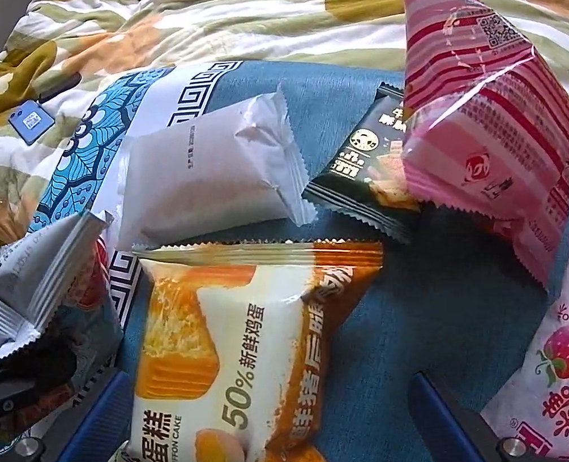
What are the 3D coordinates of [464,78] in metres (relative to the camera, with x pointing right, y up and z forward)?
(0.060, 0.053, 0.097)

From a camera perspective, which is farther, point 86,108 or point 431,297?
point 86,108

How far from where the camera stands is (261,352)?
93mm

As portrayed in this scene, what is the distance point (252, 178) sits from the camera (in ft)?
0.48

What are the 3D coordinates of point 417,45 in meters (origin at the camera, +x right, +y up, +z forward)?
(0.050, 0.072, 0.112)

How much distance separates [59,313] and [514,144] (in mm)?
162

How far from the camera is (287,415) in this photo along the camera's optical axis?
8.6cm

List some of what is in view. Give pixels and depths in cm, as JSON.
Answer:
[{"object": "frosted white pack", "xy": [210, 168], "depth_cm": 14.9}, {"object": "orange chiffon cake pack", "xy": [244, 377], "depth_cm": 9.0}, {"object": "dark green pack", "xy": [358, 168], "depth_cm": 15.0}, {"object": "small blue card", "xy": [32, 123], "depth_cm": 57.1}, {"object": "pink striped bag", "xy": [488, 117], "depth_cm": 8.0}]

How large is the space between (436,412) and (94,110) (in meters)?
0.30

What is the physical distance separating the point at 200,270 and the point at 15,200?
2.210ft

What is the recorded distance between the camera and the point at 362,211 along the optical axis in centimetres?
14.1

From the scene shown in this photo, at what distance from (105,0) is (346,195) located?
38.37 inches

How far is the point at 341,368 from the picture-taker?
13.3 centimetres

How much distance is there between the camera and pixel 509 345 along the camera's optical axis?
0.12 metres

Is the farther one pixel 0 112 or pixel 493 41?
pixel 0 112

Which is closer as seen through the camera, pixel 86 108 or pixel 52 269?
pixel 52 269

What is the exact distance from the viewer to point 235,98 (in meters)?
0.21

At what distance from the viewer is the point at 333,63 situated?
1.409ft
